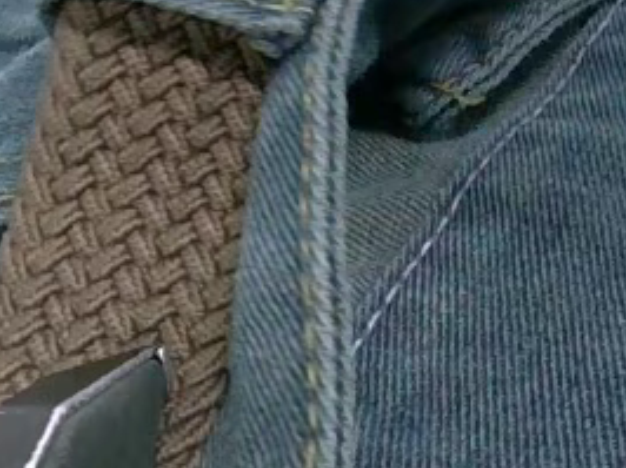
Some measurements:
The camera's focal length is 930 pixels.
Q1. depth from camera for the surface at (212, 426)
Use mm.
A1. 105

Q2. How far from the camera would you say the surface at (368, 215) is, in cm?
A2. 13

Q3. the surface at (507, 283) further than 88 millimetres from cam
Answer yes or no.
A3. Yes

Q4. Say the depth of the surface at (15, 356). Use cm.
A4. 11

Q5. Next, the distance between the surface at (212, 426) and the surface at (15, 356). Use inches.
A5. 1

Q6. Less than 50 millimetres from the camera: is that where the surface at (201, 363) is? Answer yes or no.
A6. No

